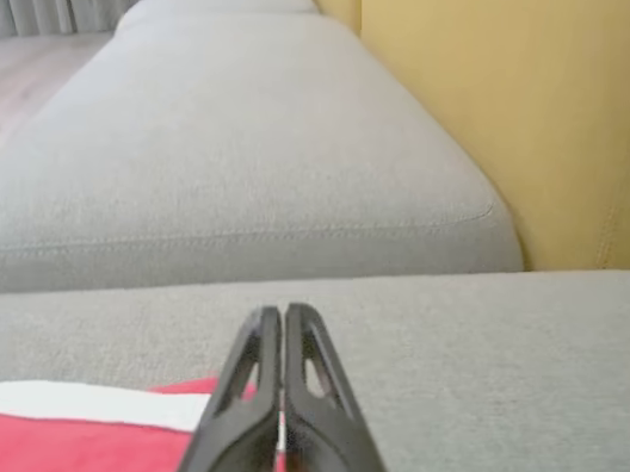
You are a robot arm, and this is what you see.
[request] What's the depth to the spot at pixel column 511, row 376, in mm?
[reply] 275
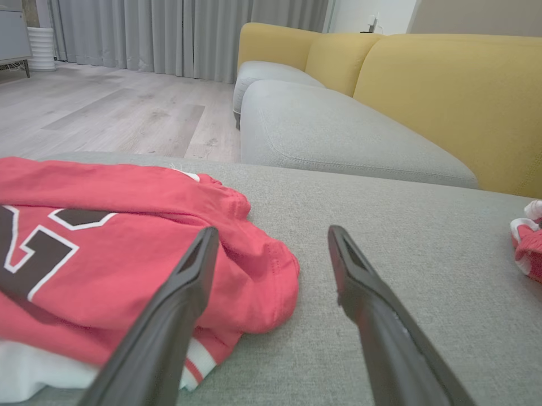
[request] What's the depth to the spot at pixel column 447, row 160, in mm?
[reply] 695
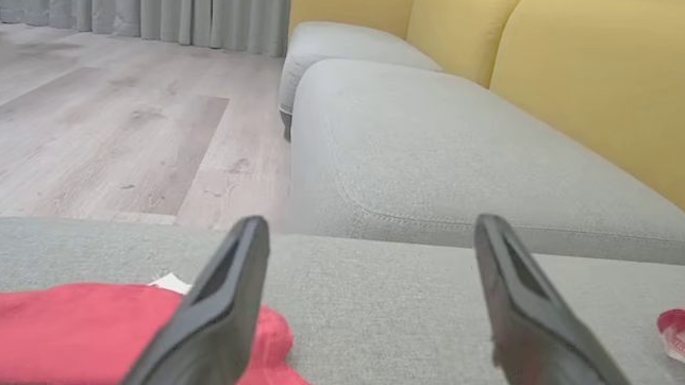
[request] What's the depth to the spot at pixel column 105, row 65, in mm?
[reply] 2637
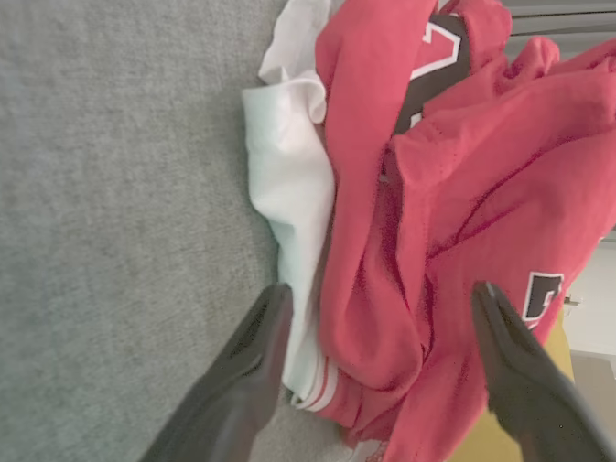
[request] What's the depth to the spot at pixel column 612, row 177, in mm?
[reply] 121
